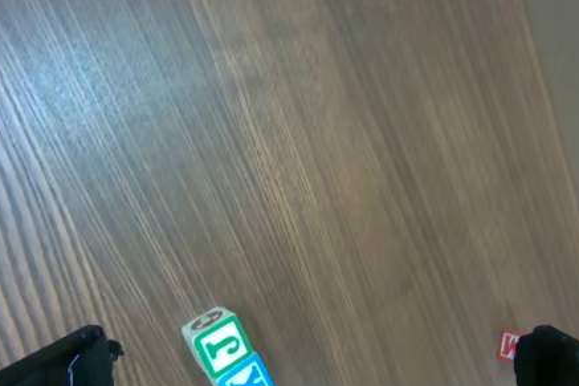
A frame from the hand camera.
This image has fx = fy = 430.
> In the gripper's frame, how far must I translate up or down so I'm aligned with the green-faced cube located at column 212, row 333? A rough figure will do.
It's 0.11 metres down.
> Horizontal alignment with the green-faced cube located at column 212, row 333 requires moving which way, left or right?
Hmm, left.
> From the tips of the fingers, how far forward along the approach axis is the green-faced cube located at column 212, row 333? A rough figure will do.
That'd be 0.12 metres.
